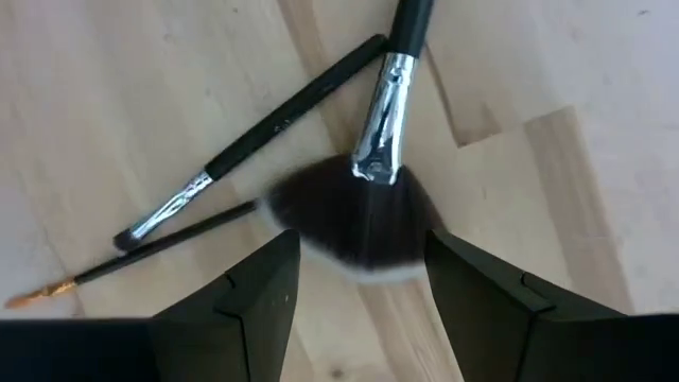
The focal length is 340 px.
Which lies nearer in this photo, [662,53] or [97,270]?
[662,53]

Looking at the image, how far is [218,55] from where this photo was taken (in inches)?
5.26

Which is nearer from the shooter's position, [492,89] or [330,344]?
[492,89]

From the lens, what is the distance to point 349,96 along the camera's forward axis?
0.435 feet

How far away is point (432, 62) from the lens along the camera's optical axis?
5.06 inches

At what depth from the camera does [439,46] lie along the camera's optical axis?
127 mm

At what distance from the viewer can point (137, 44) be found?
0.135m

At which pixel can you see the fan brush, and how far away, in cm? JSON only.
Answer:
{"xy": [365, 216], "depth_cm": 13.3}

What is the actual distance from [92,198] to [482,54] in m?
0.168

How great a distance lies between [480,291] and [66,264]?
17.0 centimetres

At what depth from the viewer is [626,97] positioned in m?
0.125

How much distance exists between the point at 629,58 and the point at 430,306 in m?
0.118

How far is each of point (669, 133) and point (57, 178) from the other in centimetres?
24.4

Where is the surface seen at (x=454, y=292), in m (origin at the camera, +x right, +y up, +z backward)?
(0.032, -0.028, -0.095)

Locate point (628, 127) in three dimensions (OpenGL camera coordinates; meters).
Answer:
(0.108, 0.023, -0.127)

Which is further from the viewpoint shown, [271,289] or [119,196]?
[119,196]

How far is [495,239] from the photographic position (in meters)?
0.137

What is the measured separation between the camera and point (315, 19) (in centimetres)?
12.9
